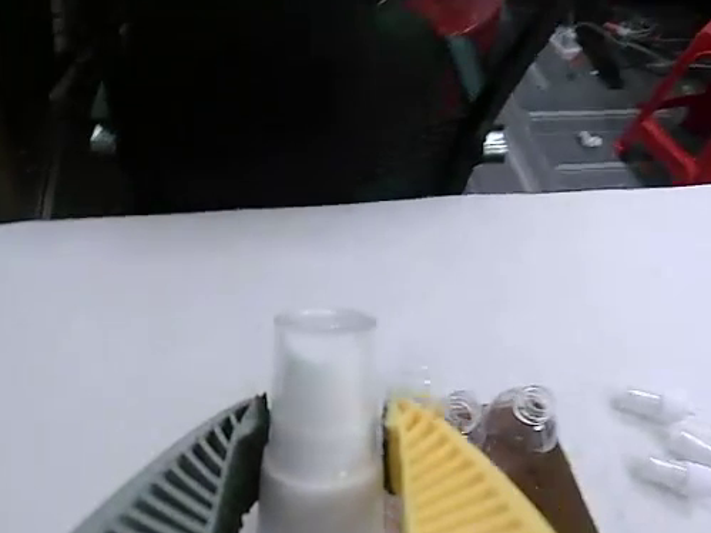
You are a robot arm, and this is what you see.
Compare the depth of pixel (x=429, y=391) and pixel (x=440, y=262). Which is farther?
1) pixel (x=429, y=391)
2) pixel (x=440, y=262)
2) pixel (x=440, y=262)

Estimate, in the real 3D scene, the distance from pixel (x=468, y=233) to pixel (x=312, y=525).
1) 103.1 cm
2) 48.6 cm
2) 48.6 cm

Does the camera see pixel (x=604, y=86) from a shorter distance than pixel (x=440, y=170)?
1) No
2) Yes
1) No

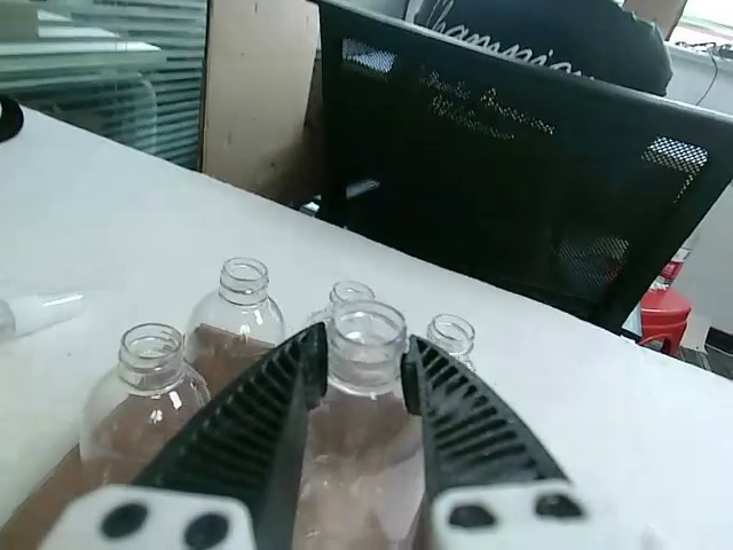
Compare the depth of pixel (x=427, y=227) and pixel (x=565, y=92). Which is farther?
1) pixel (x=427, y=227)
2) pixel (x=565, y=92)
1) pixel (x=427, y=227)

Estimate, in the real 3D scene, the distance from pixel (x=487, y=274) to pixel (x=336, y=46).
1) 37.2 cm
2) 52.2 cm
1) 37.2 cm

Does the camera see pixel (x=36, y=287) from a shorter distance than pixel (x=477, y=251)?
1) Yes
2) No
1) Yes

